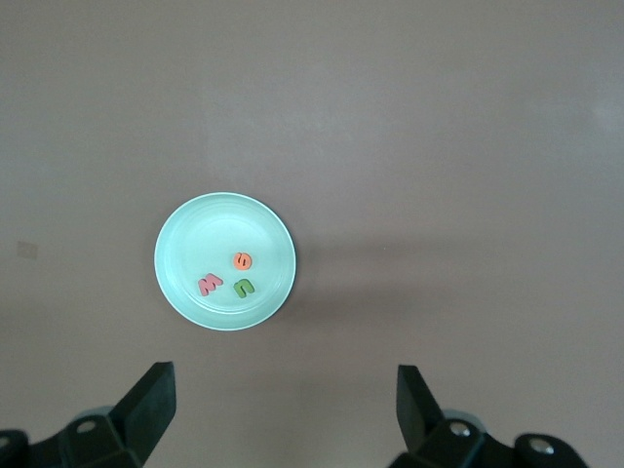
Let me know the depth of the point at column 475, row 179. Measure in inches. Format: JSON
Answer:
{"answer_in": 21.0}
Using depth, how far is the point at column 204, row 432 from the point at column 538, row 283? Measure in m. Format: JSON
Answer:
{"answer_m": 0.560}
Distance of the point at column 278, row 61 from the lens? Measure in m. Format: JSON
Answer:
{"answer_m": 0.514}
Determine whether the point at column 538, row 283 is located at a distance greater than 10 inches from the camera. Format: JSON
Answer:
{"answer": true}
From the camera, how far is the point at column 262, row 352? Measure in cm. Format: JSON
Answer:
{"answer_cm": 57.2}
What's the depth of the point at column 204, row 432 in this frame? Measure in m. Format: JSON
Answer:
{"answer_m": 0.591}
